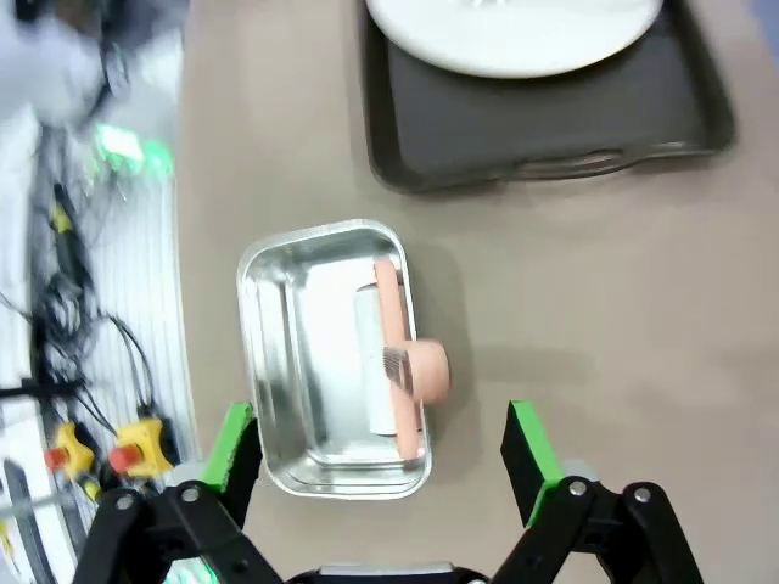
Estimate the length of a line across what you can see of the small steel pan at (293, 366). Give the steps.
Real size ≈ 18.8 cm
Edge pixels: (316, 228), (349, 497)
Size in the image = √((349 − 316)² + (497 − 228)²) = 271 px
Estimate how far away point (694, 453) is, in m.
0.263
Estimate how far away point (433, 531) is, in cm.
32.0
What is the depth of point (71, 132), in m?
0.486
